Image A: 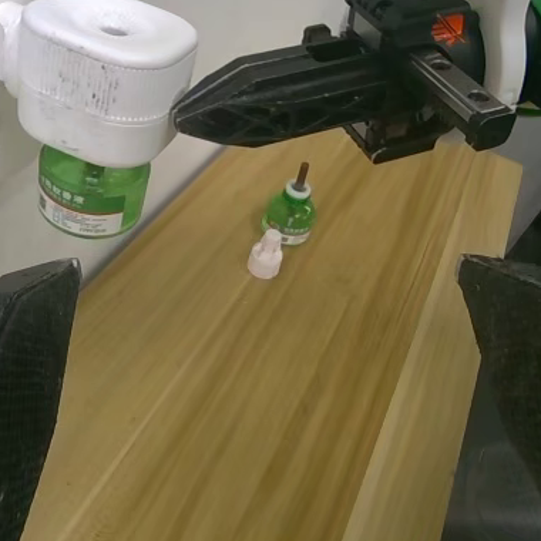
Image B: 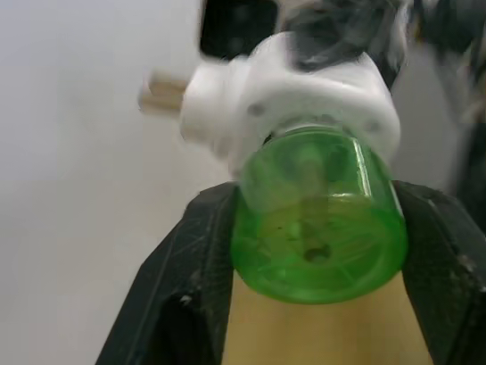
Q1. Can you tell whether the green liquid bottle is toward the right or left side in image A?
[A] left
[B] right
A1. [A]

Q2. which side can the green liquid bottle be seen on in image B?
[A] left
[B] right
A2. [B]

